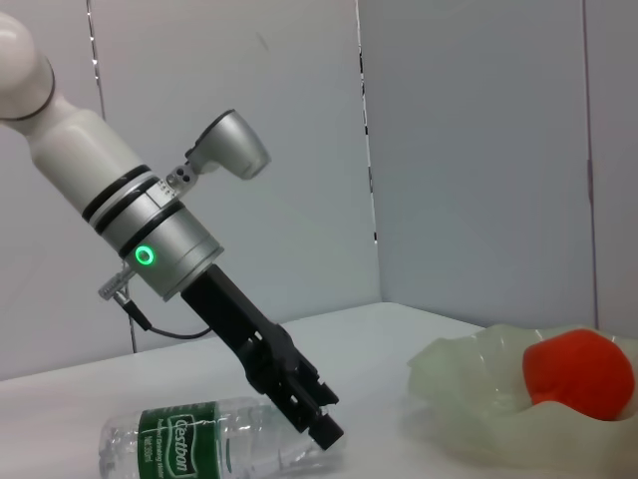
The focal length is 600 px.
[request] When you look at this photo, can you tell me which of the two, the plate at (469, 409) or pixel (83, 42), is positioned farther away from the camera that took it? Reply in plain English.
[reply] Out of the plate at (469, 409) and pixel (83, 42), the one further from the camera is pixel (83, 42).
[request] Compute the depth of pixel (328, 45) in camera coordinates. Reply in plain English.
[reply] The distance between the lens and pixel (328, 45) is 94.7cm.
[request] Distance of pixel (176, 177) from the lens? Reply in plain English.
[reply] Along the camera's viewing axis, pixel (176, 177) is 46.7cm out.
